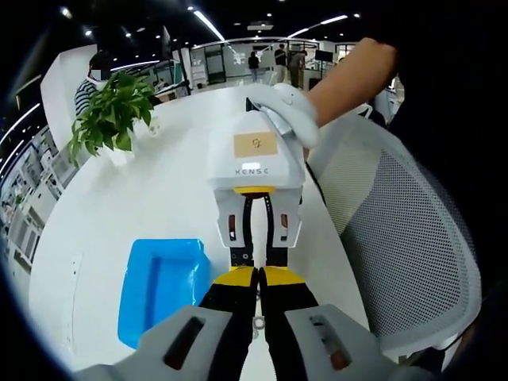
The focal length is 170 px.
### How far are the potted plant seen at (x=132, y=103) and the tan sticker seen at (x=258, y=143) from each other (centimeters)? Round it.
~54 cm.

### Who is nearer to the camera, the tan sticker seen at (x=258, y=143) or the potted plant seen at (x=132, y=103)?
The tan sticker.

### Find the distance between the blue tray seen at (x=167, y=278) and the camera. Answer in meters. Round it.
~0.21 m.

